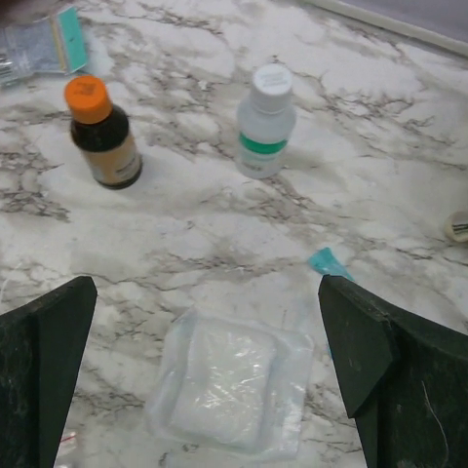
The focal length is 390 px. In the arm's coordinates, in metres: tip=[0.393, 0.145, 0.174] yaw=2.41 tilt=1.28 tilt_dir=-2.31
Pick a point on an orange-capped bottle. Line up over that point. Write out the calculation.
Orange-capped bottle: pixel (101, 136)
Going straight down, the gripper lands at: (208, 340)
Error right in the image ~ -0.076 m
Error up in the image ~ 0.132 m
Image right, in the arm's axes = (cos(yaw), sin(yaw)) = (cos(2.41), sin(2.41)) = (-0.744, 0.668)
Image up, in the arm's axes = (-sin(yaw), cos(yaw)) = (-0.668, -0.744)
Move = error right * image right + error up * image up = -0.076 * (-0.744, 0.668) + 0.132 * (-0.668, -0.744) = (-0.032, -0.149) m
Goal = tip + move = (0.393, 0.145) + (-0.032, -0.149) = (0.361, -0.004) m
Distance to move = sqrt((-0.032)**2 + (-0.149)**2) = 0.152 m
Lined up before the move (within 0.02 m)? 0.152 >= 0.02, so no
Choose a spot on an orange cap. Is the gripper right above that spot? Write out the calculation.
Orange cap: pixel (87, 97)
Going straight down, the gripper lands at: (208, 340)
Error right in the image ~ -0.080 m
Error up in the image ~ 0.143 m
Image right, in the arm's axes = (cos(yaw), sin(yaw)) = (cos(2.41), sin(2.41)) = (-0.744, 0.668)
Image up, in the arm's axes = (-sin(yaw), cos(yaw)) = (-0.668, -0.744)
Move = error right * image right + error up * image up = -0.080 * (-0.744, 0.668) + 0.143 * (-0.668, -0.744) = (-0.036, -0.160) m
Goal = tip + move = (0.393, 0.145) + (-0.036, -0.160) = (0.357, -0.015) m
Distance to move = sqrt((-0.036)**2 + (-0.160)**2) = 0.164 m
Lined up (within 0.02 m)? 0.164 >= 0.02, so no
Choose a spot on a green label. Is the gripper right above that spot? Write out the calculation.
Green label: pixel (259, 148)
Going straight down, the gripper lands at: (208, 340)
Error right in the image ~ 0.040 m
Error up in the image ~ 0.139 m
Image right, in the arm's axes = (cos(yaw), sin(yaw)) = (cos(2.41), sin(2.41)) = (-0.744, 0.668)
Image up, in the arm's axes = (-sin(yaw), cos(yaw)) = (-0.668, -0.744)
Move = error right * image right + error up * image up = 0.040 * (-0.744, 0.668) + 0.139 * (-0.668, -0.744) = (-0.123, -0.077) m
Goal = tip + move = (0.393, 0.145) + (-0.123, -0.077) = (0.270, 0.068) m
Distance to move = sqrt((-0.123)**2 + (-0.077)**2) = 0.145 m
Lined up (within 0.02 m)? 0.145 >= 0.02, so no
